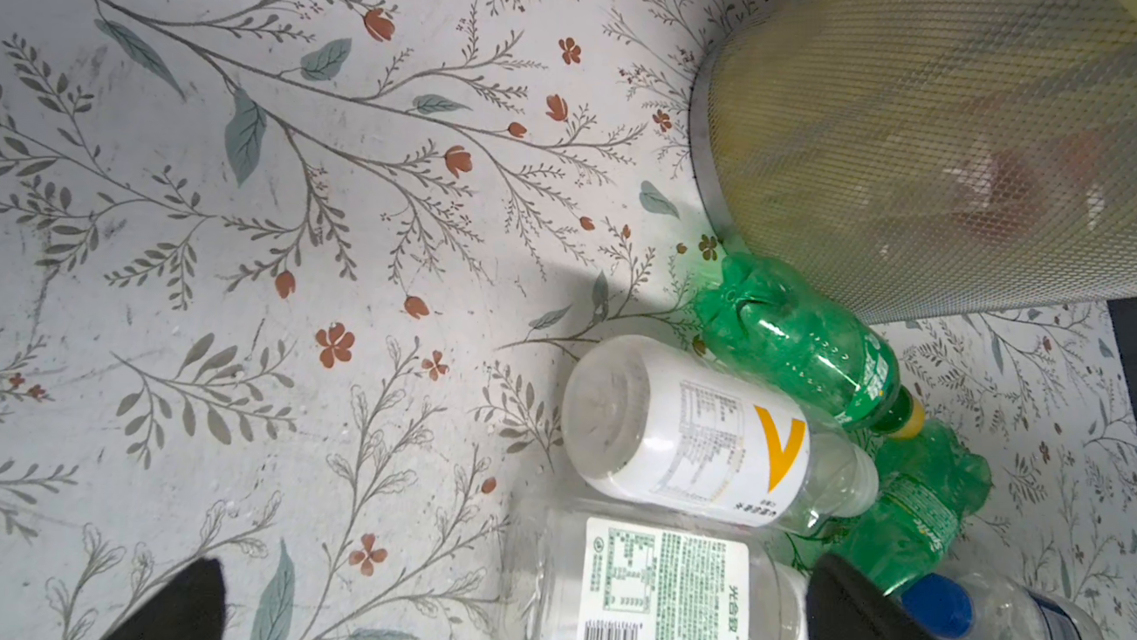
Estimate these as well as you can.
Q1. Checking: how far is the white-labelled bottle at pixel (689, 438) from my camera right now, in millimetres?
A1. around 238 mm

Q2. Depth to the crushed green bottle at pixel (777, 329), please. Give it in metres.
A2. around 0.308 m

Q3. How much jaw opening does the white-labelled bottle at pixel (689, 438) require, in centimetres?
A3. around 6.1 cm

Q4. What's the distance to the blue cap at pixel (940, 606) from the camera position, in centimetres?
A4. around 33.5 cm

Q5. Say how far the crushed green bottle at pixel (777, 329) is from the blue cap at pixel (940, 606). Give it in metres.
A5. around 0.186 m

